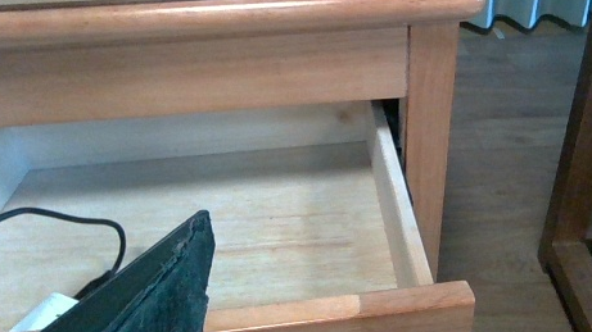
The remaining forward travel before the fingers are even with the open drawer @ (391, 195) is 22.6 centimeters.
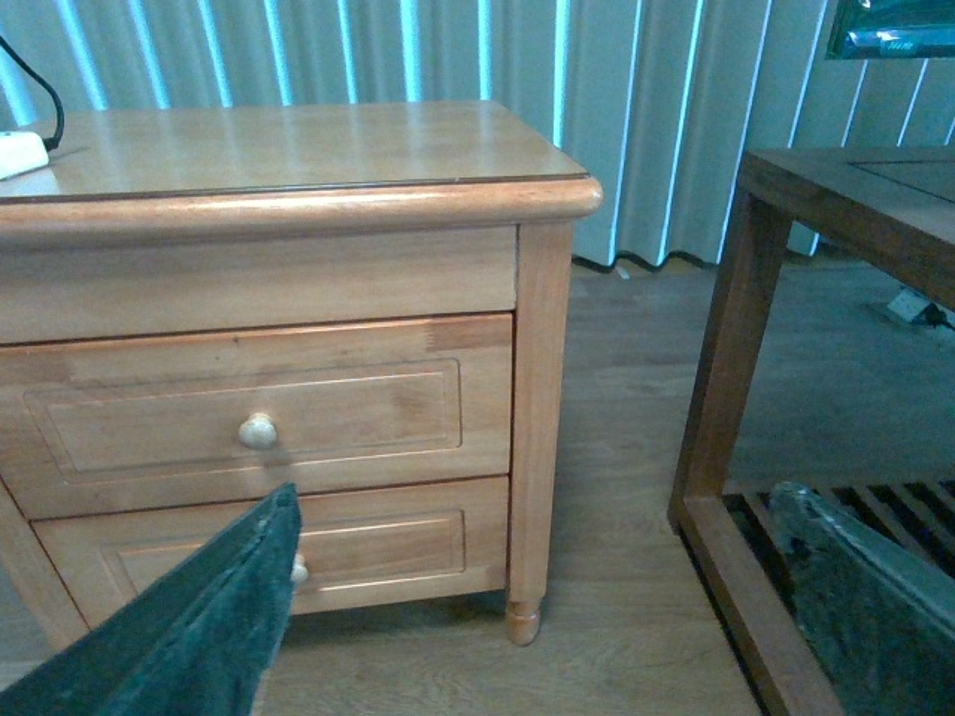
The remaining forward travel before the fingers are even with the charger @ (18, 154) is 32.2 centimeters.
